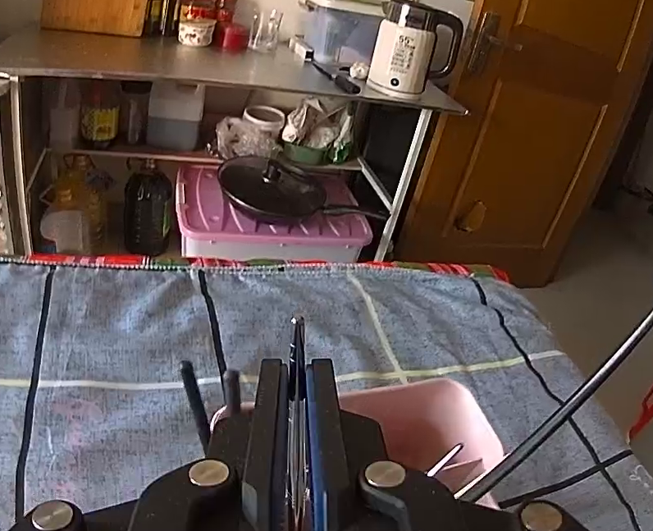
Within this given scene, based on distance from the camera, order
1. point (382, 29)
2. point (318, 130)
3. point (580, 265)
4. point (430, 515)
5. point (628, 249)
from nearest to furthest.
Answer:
1. point (430, 515)
2. point (382, 29)
3. point (318, 130)
4. point (580, 265)
5. point (628, 249)

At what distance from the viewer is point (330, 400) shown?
105 mm

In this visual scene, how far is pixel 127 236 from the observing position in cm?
157.3

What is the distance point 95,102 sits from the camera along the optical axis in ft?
4.16

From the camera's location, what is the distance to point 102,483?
30.9cm

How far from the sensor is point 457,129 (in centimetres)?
141.9

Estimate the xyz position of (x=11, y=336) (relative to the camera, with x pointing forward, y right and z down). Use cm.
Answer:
(38.6, -28.0, 6.6)

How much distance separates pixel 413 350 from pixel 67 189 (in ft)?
3.87

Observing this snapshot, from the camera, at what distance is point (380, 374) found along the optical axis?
468mm

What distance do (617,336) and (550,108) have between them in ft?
3.45

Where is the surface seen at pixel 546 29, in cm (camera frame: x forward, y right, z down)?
(127.8, 66.3, -68.7)

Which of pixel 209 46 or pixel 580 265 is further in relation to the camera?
pixel 580 265

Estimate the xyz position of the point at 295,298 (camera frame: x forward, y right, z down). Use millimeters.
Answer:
(521, -32, 34)

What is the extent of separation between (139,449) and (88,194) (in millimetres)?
1234

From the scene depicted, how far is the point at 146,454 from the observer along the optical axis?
1.113 ft

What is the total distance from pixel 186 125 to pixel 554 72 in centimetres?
113.8

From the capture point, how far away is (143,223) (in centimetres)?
153.4

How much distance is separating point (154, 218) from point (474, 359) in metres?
1.25

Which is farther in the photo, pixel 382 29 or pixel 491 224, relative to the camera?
pixel 491 224

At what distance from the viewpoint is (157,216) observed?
1.52 metres

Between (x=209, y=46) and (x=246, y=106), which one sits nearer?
(x=209, y=46)

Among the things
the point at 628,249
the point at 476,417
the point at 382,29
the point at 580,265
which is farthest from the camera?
the point at 628,249

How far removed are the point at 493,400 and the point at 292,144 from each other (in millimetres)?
1179
